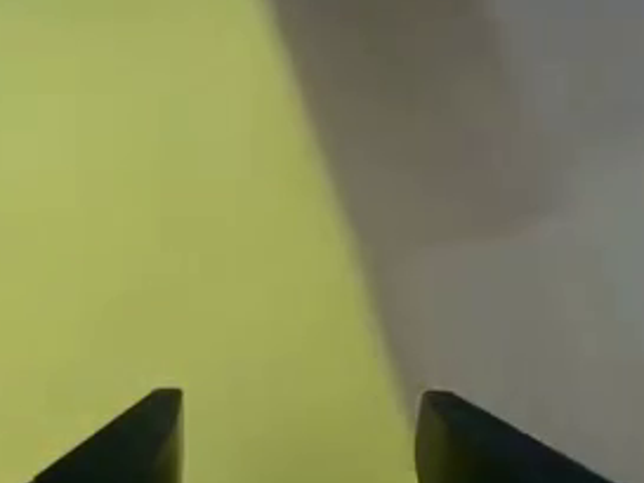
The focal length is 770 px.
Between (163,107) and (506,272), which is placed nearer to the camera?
(506,272)

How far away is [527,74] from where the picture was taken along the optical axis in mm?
199

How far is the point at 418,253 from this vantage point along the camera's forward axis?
0.605 feet

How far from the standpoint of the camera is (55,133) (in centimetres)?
21.1

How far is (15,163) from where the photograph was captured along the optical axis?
209mm

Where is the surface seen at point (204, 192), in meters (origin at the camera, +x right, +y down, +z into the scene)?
(-0.031, -0.013, 0.200)

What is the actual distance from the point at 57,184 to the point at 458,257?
108 millimetres

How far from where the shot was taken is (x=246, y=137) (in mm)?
205

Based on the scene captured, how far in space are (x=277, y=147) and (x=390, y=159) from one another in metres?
0.03

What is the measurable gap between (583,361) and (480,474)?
92 mm

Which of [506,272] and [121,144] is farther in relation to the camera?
[121,144]

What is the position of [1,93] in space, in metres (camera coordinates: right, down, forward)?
(-0.094, -0.043, 0.217)

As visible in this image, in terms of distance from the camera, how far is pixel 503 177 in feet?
0.62

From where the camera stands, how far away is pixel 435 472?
0.320 ft

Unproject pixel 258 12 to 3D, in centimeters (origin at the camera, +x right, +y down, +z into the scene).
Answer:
(-1.9, -6.4, 22.1)

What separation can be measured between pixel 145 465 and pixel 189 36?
16.5 centimetres

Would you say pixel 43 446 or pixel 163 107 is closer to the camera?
pixel 43 446

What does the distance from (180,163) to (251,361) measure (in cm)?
5.9

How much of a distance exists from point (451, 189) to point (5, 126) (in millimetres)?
125

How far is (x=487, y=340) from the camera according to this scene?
0.568ft

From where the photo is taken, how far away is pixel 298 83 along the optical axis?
0.689ft
